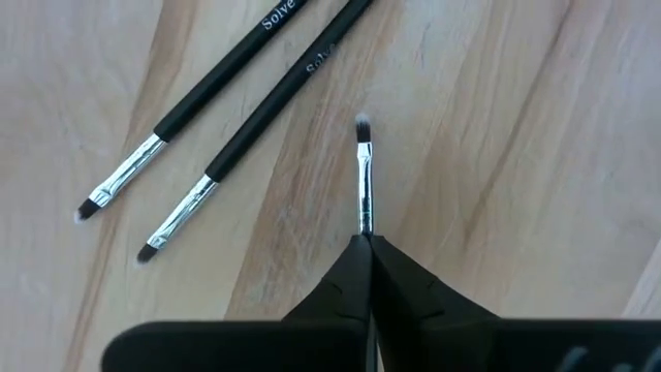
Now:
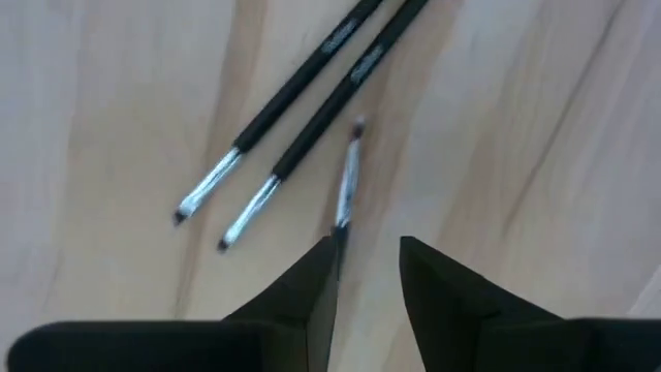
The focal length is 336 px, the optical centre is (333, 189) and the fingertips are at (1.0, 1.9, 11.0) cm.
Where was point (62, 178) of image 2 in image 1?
out of view
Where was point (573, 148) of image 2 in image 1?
[536, 157]
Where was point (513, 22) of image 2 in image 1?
[466, 16]
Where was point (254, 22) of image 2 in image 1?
out of view
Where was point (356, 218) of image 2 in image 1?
[299, 224]
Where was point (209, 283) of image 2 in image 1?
[125, 298]
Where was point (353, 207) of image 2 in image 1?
[295, 211]
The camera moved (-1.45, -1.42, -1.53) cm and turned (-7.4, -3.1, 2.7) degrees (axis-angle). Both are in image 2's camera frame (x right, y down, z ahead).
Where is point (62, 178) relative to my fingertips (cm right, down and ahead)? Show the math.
Match in image 1: out of view, so can't triangulate
Estimated depth ≈ 12.2 cm
Right of the camera ≈ -10.0 cm
Down from the camera ≈ -0.4 cm
From the fingertips = (right, down, depth) - fingertips = (-10.0, -0.4, 12.2) - (1.0, 1.9, 11.0) = (-11.0, -2.3, 1.2) cm
Between the fingers? no
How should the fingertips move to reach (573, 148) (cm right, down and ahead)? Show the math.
Match in image 1: (536, 157)
Lens distortion: small
Without the rotation = (536, 157) rotated by (7.4, 3.1, -2.7) degrees = (564, 100)
Parallax in y = 100 - 148 = -48 px
Pixels from centre = 100 - 189 = -89 px
Depth = (focal length * move down - pixels from centre * move ahead) / parallax = (336 * (-1.42) - (-89) * (-1.53)) / (-48) = (-477.12 - 136.17) / (-48) = -613.29 / (-48) = 12.8 cm
Right of the camera ≈ 9.3 cm
Down from the camera ≈ -1.6 cm
From the fingertips = (right, down, depth) - fingertips = (9.3, -1.6, 12.8) - (1.0, 1.9, 11.0) = (8.3, -3.5, 1.8) cm
Between the fingers? no
